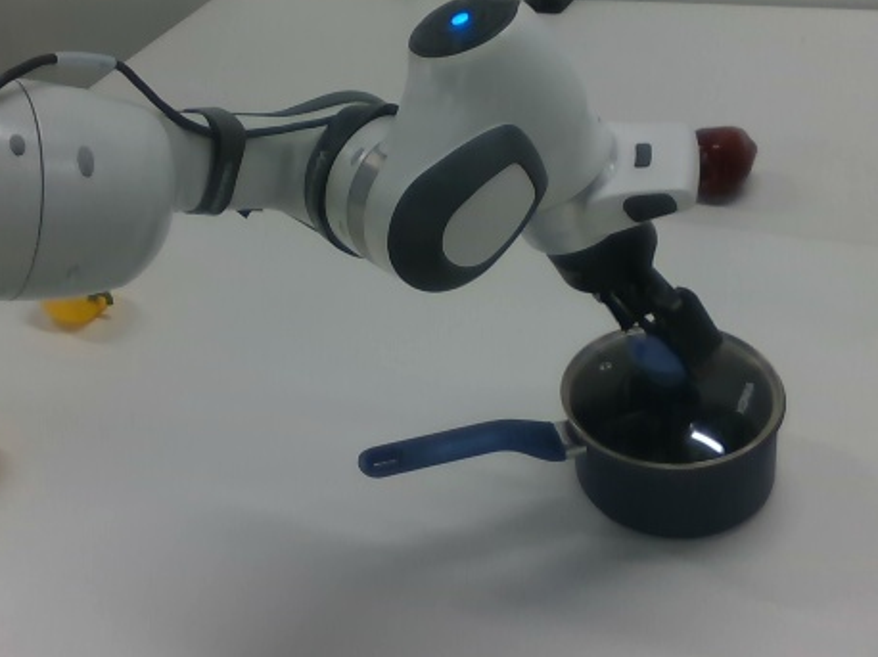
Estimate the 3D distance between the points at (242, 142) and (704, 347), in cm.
35.5
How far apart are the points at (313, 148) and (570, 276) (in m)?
0.20
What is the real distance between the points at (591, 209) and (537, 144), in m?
0.07
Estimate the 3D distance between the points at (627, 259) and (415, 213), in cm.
19.4
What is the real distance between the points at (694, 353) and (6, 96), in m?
0.50
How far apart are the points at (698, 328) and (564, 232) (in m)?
0.13
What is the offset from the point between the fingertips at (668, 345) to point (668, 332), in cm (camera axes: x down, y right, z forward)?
-1.6, -1.8, -7.1
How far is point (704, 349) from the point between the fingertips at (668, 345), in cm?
8.7
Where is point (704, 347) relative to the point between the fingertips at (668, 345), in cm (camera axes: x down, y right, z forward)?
-0.6, 0.3, -8.7
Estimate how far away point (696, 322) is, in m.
0.80
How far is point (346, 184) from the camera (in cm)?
71.1
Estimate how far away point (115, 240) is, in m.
0.56
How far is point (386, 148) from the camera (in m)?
0.69
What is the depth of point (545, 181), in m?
0.71
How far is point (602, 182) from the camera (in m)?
0.74
